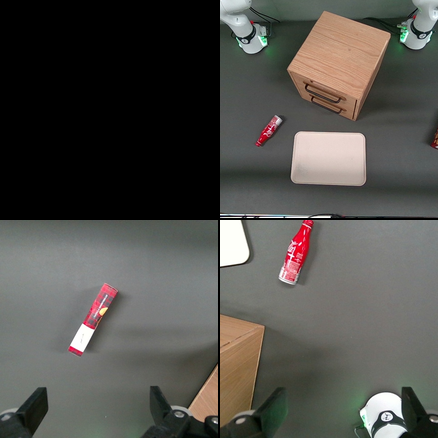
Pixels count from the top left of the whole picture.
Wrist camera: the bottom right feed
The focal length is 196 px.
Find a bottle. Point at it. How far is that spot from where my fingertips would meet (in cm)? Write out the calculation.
Where the fingertips would meet: pixel (342, 390), depth ≈ 15.5 cm
Bottle: pixel (296, 251), depth ≈ 52.8 cm
Ahead = object depth − fingertip depth = 52.8 − 15.5 = 37.3 cm
Right of the fingertips ≈ -14.8 cm
Down from the fingertips ≈ -25.0 cm
Total distance = √(ahead² + right² + down²) = √(37.3² + (-14.8)² + (-25.0)²) = 47.3 cm
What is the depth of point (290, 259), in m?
0.53
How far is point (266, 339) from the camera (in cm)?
64.7
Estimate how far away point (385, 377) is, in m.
0.69
